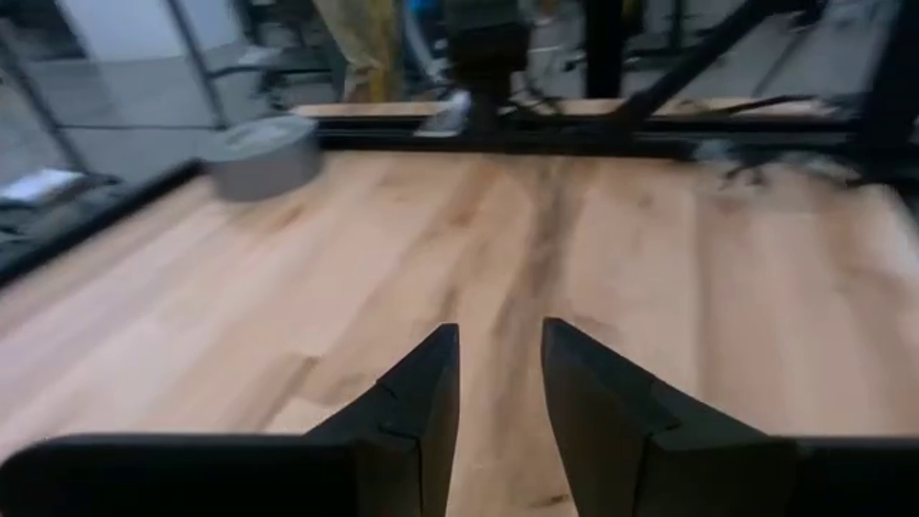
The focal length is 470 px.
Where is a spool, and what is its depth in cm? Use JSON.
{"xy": [260, 157], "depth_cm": 49.5}
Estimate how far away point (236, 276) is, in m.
0.396
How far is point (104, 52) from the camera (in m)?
4.797
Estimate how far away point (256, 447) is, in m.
0.034
